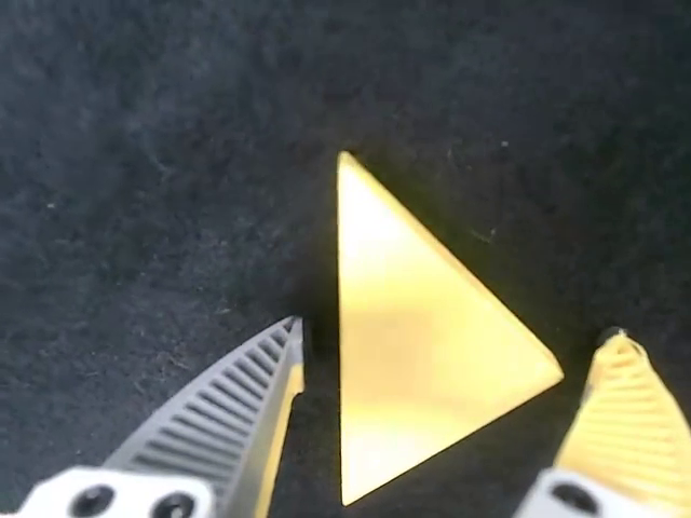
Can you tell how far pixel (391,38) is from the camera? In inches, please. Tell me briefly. Relative to the camera, pixel (391,38) sits at a depth of 3.2 in.
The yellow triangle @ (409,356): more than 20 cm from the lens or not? no
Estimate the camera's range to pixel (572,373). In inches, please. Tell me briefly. Pixel (572,373) has a depth from the camera of 4.5 in.
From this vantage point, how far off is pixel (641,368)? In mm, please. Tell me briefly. In this image, the depth of pixel (641,368) is roughly 98 mm.
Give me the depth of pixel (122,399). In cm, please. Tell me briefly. Looking through the camera, pixel (122,399) is about 12.5 cm away.
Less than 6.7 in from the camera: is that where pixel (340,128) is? yes
